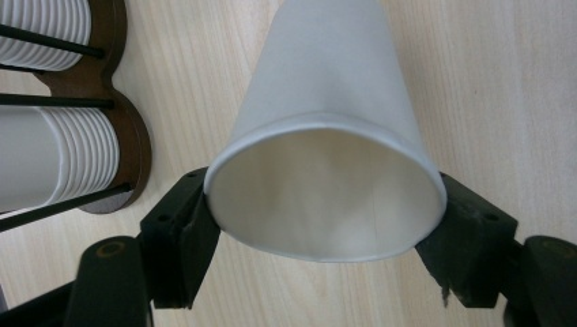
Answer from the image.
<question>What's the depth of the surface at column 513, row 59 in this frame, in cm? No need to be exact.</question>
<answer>15 centimetres</answer>
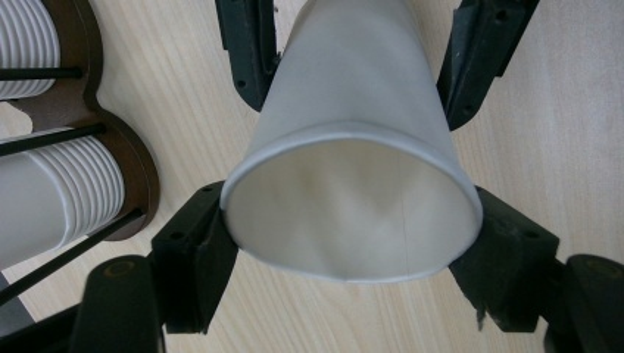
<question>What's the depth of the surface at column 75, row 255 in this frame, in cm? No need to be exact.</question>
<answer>18 centimetres</answer>
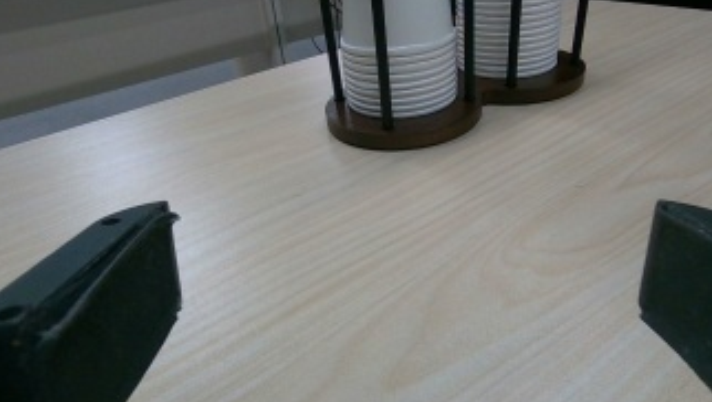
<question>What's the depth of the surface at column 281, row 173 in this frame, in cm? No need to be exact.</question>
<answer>28 centimetres</answer>
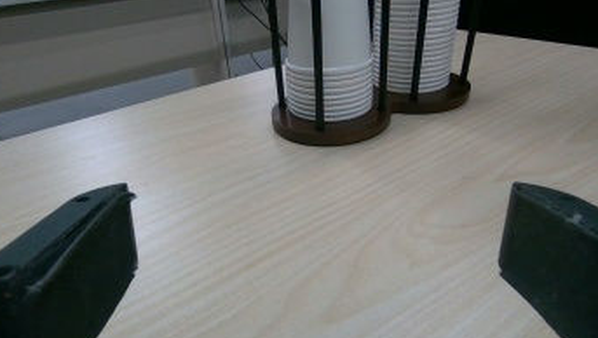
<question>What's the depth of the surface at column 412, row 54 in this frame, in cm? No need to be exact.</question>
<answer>34 centimetres</answer>
